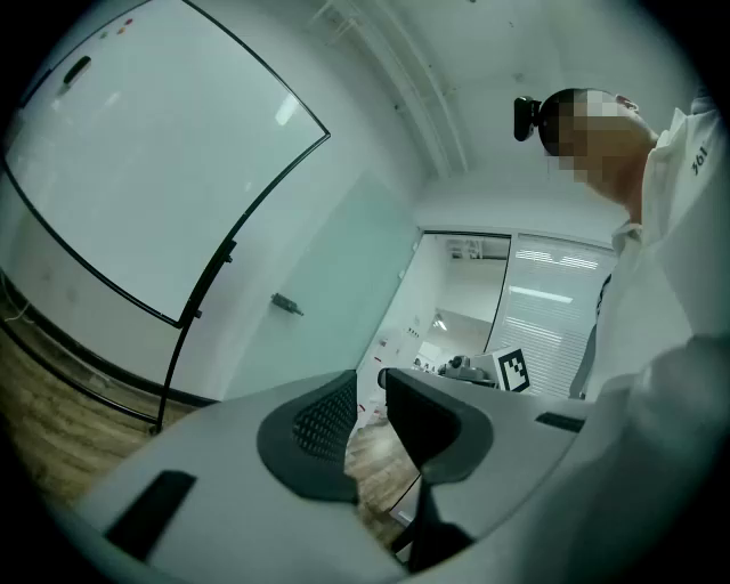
**Question:** How much extra depth does the spot at (406, 299) have over the spot at (376, 361)?
1. 24 cm
2. 37 cm
3. 16 cm
4. 56 cm
**Answer:** 2.

**Question:** Distance of the spot at (432, 252) relative to the spot at (406, 299)?
1. 260 cm
2. 89 cm
3. 152 cm
4. 446 cm
**Answer:** 2.

**Question:** Does the spot at (298, 234) fall at a range of less than 78 cm from the camera?
1. No
2. Yes
**Answer:** 1.

**Question:** Of the two, the spot at (432, 252) and the spot at (483, 161), which is closest to the camera?
1. the spot at (483, 161)
2. the spot at (432, 252)
**Answer:** 1.

**Question:** Say the depth of the spot at (290, 269).
1. 111 cm
2. 218 cm
**Answer:** 1.

